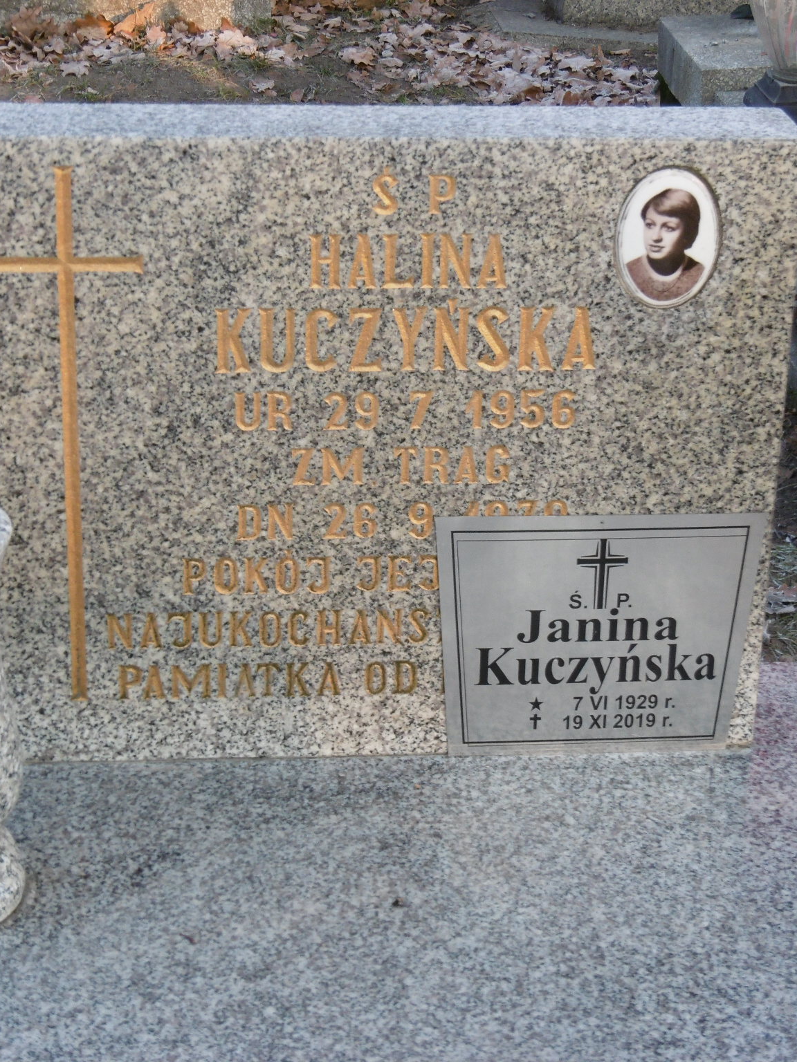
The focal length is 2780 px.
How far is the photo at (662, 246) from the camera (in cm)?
233.7
